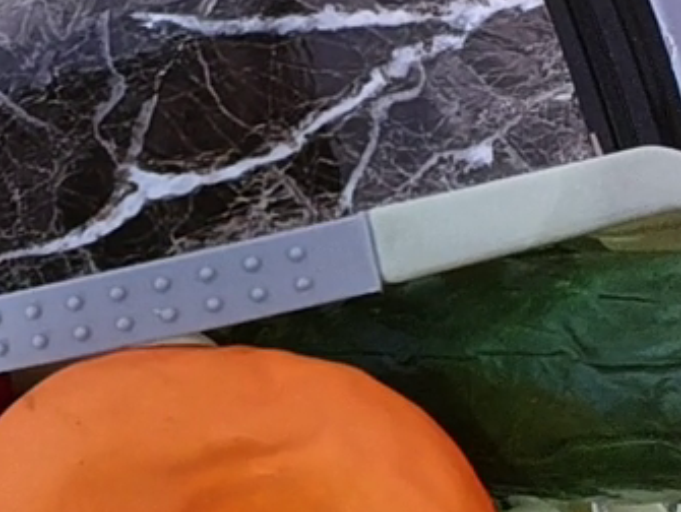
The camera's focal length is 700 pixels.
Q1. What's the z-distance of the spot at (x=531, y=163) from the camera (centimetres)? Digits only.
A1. 19.0

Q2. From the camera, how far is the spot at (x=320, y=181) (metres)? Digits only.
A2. 0.182

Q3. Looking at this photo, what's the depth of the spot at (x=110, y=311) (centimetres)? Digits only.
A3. 9.2

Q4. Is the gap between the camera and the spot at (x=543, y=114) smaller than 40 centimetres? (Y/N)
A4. Y.

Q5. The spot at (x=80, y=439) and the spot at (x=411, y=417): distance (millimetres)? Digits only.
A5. 41

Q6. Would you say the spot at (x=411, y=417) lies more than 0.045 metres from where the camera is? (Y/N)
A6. Y.

